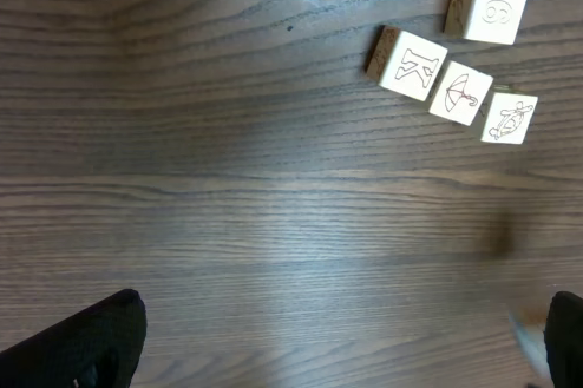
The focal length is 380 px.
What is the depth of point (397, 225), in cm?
28.3
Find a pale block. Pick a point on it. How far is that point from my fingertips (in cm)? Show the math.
Where the fingertips would meet: pixel (337, 312), depth ≈ 9.5 cm
Pale block: pixel (407, 57), depth ≈ 19.9 cm
Ahead = object depth - fingertip depth = 19.9 - 9.5 = 10.4 cm
Right of the fingertips ≈ 3.6 cm
Down from the fingertips ≈ -9.6 cm
Distance = √(ahead² + right² + down²) = √(10.4² + 3.6² + (-9.6)²) = 14.6 cm
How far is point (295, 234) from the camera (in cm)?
26.8
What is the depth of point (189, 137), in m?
0.225
